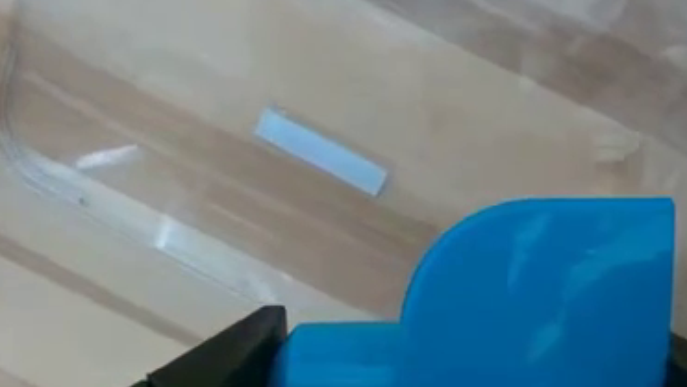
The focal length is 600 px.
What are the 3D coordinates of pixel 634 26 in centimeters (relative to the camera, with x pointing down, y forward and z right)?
(-4.8, 17.1, 8.4)

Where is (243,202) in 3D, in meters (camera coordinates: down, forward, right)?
(0.003, 0.204, -0.033)

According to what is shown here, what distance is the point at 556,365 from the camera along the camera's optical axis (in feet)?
0.25

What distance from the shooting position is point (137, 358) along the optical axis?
224 mm

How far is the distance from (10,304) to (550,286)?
0.22 metres

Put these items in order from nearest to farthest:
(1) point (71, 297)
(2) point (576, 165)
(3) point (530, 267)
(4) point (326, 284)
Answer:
1. (3) point (530, 267)
2. (2) point (576, 165)
3. (4) point (326, 284)
4. (1) point (71, 297)

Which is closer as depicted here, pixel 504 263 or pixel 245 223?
pixel 504 263

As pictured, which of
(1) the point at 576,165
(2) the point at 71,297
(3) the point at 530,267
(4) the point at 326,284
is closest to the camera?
(3) the point at 530,267

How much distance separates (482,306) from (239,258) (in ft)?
0.46

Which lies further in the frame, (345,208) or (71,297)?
(71,297)

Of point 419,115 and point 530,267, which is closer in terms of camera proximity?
point 530,267

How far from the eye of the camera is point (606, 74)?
0.17m

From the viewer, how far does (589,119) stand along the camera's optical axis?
178mm

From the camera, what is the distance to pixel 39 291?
8.91 inches

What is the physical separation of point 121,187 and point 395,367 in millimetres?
155

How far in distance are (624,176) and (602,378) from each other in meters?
0.12

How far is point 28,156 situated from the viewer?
21.6 centimetres

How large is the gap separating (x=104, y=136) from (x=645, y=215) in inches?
7.08

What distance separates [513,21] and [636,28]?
1.39 inches

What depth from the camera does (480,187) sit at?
0.618ft

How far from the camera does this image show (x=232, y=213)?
0.676ft

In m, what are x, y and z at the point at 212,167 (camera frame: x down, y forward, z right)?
(-0.008, 0.204, -0.043)

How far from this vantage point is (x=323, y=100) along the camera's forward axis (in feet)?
0.63
